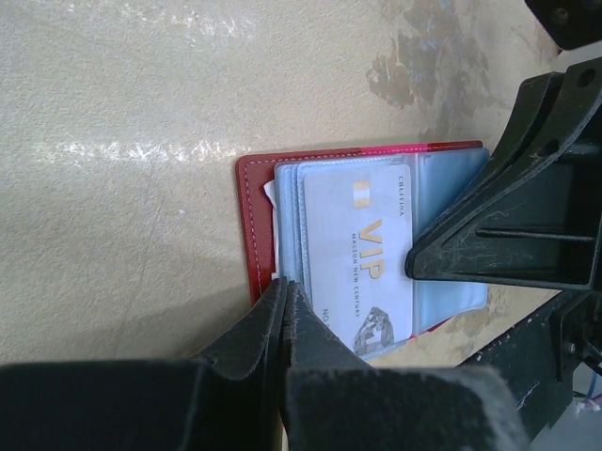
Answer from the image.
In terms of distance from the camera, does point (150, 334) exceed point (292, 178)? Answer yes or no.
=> no
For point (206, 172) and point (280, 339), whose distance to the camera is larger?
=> point (206, 172)
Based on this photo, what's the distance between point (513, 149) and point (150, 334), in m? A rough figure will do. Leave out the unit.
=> 0.18
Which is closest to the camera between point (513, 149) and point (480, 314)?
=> point (513, 149)
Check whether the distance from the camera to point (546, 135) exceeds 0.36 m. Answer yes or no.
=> no
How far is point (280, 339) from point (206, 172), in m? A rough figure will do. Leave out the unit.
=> 0.07
